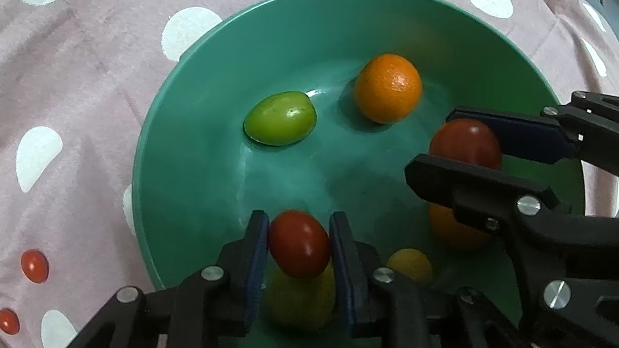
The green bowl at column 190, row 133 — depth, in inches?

Somewhere near 5.5 inches.

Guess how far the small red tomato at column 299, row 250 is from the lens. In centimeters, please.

Estimated at 10.0 centimeters.

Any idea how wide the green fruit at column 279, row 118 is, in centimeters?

It measures about 3.3 centimeters.

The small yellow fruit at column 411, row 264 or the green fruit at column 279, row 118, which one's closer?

The small yellow fruit.

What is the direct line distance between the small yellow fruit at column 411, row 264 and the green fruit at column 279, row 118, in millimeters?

Approximately 111 millimeters.

